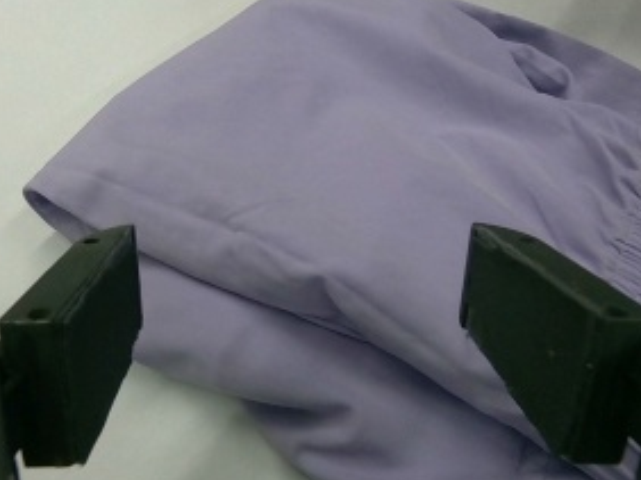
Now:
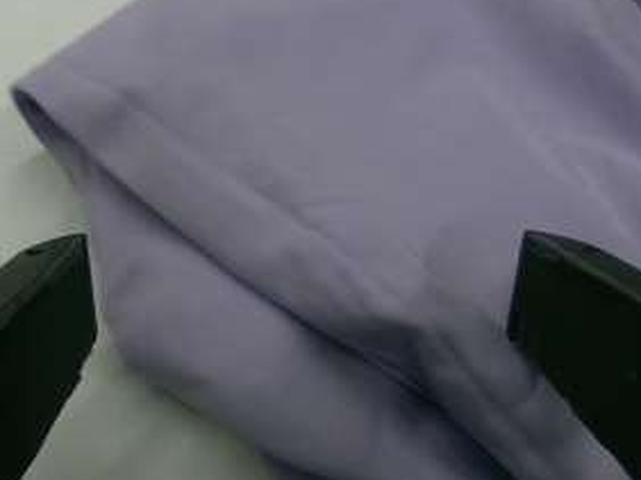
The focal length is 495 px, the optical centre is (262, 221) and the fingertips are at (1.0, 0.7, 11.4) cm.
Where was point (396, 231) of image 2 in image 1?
[303, 220]
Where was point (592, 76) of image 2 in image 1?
[445, 81]
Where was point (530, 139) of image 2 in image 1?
[406, 137]
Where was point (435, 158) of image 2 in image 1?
[332, 166]
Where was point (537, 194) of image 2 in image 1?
[414, 174]
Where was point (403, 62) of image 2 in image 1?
[301, 106]
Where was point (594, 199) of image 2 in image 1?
[460, 167]
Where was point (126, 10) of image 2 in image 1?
[92, 119]
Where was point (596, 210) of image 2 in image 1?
[462, 176]
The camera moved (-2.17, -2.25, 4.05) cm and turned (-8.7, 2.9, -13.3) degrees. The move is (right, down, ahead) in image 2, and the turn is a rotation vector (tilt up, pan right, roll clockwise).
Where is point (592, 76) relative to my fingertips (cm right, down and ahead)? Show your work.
In image 1: (445, 81)
Lens distortion: small
With the camera's turn undone = (445, 81) rotated by (8.7, -2.9, 13.3) degrees = (462, 46)
Shift in x = 462 - 592 = -130 px
Pixels from centre = 462 - 262 = 200 px
Depth = (focal length * move right - pixels from centre * move ahead) / shift = (495 * (-2.17) - 200 * 4.05) / (-130) = (-1074.15 - 810) / (-130) = -1884.15 / (-130) = 14.5 cm
Right of the camera = (x - centre x) * depth / focal length = (592 - 262) * 14.5 / 495 = 9.7 cm
Down from the camera = (y - centre y) * depth / focal length = (76 - 221) * 14.5 / 495 = -4.2 cm
Offset = (right, down, depth) - fingertips = (9.7, -4.2, 14.5) - (1.0, 0.7, 11.4) = (8.7, -4.9, 3.1) cm
If I closed now, would that point be between the fingertips? no
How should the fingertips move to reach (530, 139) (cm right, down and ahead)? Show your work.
In image 1: (406, 137)
Lens distortion: small
With the camera's turn undone = (406, 137) rotated by (8.7, -2.9, 13.3) degrees = (408, 93)
Shift in x = 408 - 530 = -122 px
Pixels from centre = 408 - 262 = 146 px
Depth = (focal length * move right - pixels from centre * move ahead) / shift = (495 * (-2.17) - 146 * 4.05) / (-122) = (-1074.15 - 591.3) / (-122) = -1665.45 / (-122) = 13.7 cm
Right of the camera = (x - centre x) * depth / focal length = (530 - 262) * 13.7 / 495 = 7.4 cm
Down from the camera = (y - centre y) * depth / focal length = (139 - 221) * 13.7 / 495 = -2.3 cm
Offset = (right, down, depth) - fingertips = (7.4, -2.3, 13.7) - (1.0, 0.7, 11.4) = (6.4, -3.0, 2.3) cm
If I closed now, would that point be between the fingertips? no
